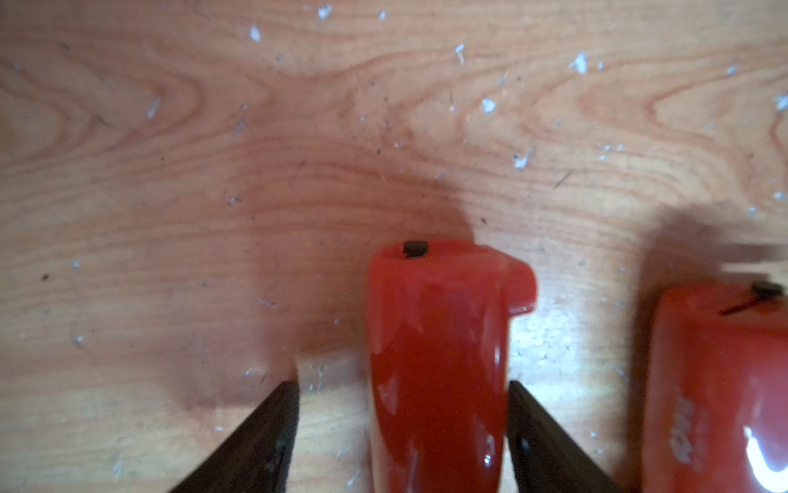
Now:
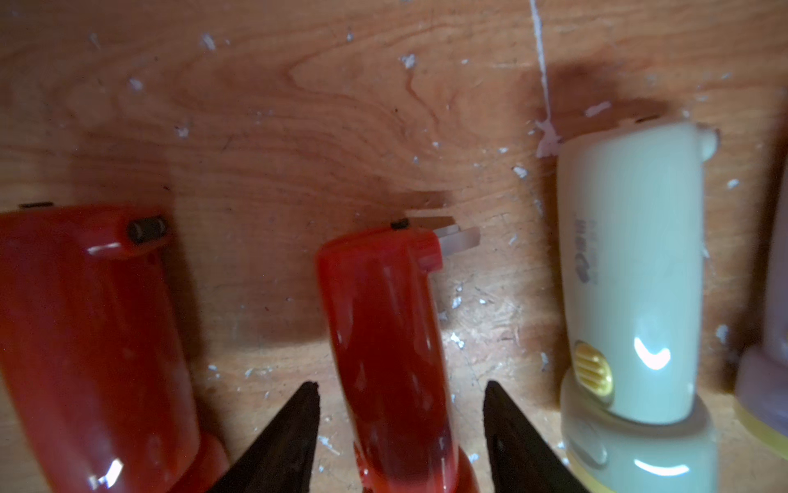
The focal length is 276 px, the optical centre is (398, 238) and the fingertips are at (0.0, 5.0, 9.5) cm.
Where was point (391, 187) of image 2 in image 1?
[716, 238]
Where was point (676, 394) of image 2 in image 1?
out of view
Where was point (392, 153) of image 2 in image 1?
[730, 202]
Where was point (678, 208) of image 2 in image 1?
out of view
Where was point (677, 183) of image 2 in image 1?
out of view
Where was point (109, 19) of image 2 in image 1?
[483, 31]
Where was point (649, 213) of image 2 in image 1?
out of view
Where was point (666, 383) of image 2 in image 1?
out of view
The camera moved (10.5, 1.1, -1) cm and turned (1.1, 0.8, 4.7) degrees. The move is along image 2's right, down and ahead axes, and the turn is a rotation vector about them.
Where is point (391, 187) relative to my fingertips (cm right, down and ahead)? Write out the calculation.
In image 1: (716, 238)
Lens distortion: small
Without the rotation = (716, 238) rotated by (-1.1, -0.8, -4.7) degrees = (706, 218)
Parallax in x = 706 - 391 = 315 px
Pixels from centre = 706 - 398 = 308 px
Depth = (focal length * move right - pixels from centre * move ahead) / parallax = (276 * 10.5 - 308 * (-1)) / 315 = (2898 - (-308)) / 315 = 3206 / 315 = 10.2 cm
Right of the camera = (x - centre x) * depth / focal length = (391 - 398) * 10.2 / 276 = -0.3 cm
Down from the camera = (y - centre y) * depth / focal length = (187 - 238) * 10.2 / 276 = -1.9 cm
Offset = (right, down, depth) - fingertips = (-0.3, -1.9, 10.2) - (0.0, 5.0, 9.5) = (-0.3, -6.9, 0.7) cm
Is that point where the fingertips would close? no
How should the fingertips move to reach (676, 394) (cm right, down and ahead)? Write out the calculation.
In image 1: out of view, so can't triangulate
Estimated depth ~ 8.9 cm
Right of the camera ~ 9.0 cm
Down from the camera ~ 4.7 cm
Offset = (right, down, depth) - fingertips = (9.0, 4.7, 8.9) - (0.0, 5.0, 9.5) = (9.0, -0.3, -0.6) cm
Is that point where the fingertips would close? no
